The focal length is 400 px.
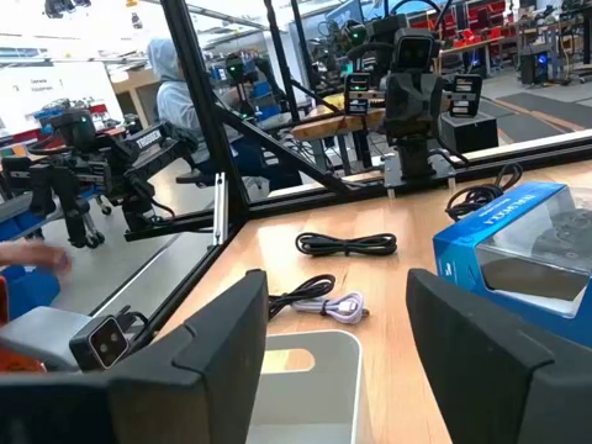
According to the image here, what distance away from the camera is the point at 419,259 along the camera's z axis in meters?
0.500

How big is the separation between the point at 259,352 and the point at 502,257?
316 millimetres

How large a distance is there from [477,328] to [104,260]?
350.5 cm

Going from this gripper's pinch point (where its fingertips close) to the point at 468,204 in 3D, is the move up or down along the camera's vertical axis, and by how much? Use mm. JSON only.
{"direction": "up", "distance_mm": 45}

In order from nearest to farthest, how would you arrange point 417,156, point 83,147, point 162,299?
1. point 162,299
2. point 417,156
3. point 83,147

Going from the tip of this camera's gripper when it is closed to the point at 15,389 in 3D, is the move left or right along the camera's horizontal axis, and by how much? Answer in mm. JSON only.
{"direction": "left", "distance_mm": 37}

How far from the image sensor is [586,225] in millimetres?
356

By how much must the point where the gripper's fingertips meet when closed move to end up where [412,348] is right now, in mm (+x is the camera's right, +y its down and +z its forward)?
(90, 93, 244)

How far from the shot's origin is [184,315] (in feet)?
1.706

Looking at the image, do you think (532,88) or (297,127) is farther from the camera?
(532,88)

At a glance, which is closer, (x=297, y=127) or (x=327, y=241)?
(x=327, y=241)

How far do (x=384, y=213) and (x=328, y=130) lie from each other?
1193mm

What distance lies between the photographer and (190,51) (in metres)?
0.703

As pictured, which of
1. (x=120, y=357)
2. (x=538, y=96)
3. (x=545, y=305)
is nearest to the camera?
(x=545, y=305)

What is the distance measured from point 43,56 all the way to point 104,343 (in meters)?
4.556

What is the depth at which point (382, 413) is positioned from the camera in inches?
11.60

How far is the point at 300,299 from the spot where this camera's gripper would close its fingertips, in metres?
0.362

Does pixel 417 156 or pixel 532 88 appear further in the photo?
pixel 532 88

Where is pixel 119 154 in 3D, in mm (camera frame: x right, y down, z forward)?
(-374, -142, 859)

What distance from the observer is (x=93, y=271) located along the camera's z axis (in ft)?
9.920

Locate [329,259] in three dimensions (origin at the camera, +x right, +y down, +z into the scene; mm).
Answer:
(48, 53, 566)

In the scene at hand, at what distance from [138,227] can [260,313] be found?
3.010ft

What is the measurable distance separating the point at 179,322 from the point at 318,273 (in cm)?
18.7

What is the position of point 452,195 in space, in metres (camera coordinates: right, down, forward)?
(0.267, -0.045, 0.680)

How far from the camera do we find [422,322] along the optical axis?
0.102 m

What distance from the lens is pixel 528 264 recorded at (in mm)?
324

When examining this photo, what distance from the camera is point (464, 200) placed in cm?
61.6
